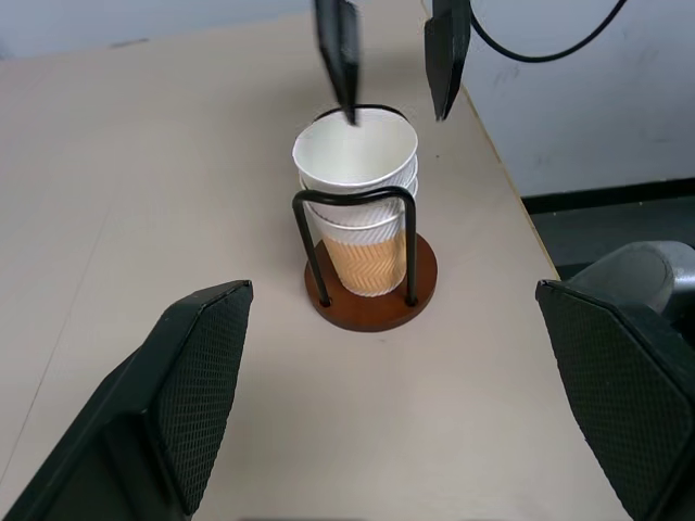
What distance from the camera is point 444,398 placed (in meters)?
0.27

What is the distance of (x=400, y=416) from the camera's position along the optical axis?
0.885 feet

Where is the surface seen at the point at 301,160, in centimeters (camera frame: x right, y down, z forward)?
(-2.7, -6.0, 25.0)

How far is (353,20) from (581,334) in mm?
182

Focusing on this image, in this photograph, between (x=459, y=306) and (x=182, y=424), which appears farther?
(x=459, y=306)

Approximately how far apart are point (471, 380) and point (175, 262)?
0.26 m

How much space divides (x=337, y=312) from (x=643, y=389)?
0.25 meters

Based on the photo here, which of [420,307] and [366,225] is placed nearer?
[366,225]

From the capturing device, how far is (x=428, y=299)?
0.31 m

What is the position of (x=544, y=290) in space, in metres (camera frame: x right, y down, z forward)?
(0.046, 0.007, 0.100)

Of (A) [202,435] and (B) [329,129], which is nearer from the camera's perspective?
(A) [202,435]

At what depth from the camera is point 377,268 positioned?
0.29m

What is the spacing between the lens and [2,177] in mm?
490

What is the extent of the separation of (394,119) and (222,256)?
7.63 inches

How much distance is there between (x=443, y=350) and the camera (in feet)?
0.96

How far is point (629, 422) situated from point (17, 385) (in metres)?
0.39

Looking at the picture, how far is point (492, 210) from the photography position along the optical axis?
14.33 inches

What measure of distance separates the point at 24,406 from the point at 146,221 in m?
0.18

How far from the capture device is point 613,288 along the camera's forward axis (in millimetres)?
450

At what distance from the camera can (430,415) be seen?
10.54 inches

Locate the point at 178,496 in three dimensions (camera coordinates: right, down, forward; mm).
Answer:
(-27, 37, 66)

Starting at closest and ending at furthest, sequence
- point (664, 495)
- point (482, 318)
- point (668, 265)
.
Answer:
point (664, 495) < point (482, 318) < point (668, 265)

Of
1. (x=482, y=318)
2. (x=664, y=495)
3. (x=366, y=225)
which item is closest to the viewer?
(x=664, y=495)
